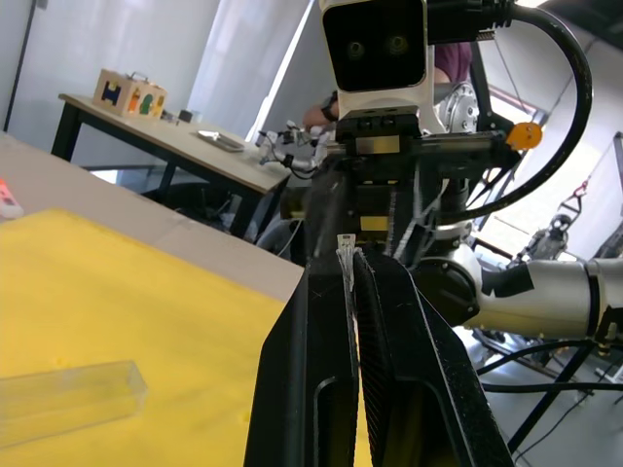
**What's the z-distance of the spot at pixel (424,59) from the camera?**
16.7 cm.

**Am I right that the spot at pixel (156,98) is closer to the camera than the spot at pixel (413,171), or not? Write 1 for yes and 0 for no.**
0

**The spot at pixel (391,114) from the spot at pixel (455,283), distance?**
19.2 cm.

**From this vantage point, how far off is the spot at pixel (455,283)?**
32.0 cm.

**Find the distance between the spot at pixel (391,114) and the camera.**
17.8 cm.

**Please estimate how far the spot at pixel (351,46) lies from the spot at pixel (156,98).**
134.9 cm.

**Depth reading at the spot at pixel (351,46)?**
16.2 cm.

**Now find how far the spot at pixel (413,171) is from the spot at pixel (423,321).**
11.7 cm.

